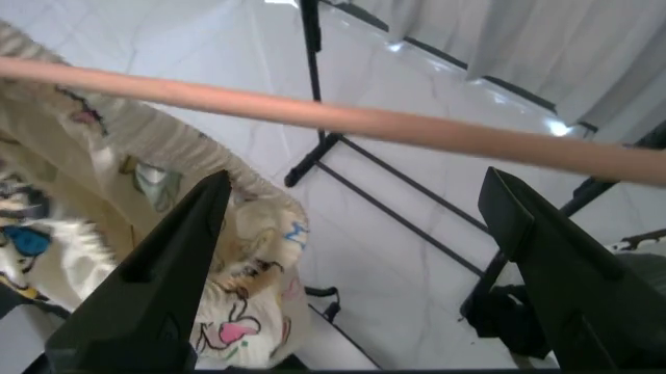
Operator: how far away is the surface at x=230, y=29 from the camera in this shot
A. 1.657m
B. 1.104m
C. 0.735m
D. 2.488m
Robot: A
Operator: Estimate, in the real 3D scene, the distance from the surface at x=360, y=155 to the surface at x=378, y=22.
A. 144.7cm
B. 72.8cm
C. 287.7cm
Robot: B
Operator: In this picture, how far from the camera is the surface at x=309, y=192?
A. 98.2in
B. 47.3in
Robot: B
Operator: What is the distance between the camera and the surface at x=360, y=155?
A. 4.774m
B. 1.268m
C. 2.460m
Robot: B
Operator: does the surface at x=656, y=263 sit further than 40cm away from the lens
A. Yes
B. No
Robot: A
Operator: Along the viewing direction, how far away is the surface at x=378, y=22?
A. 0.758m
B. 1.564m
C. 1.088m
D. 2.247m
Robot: B
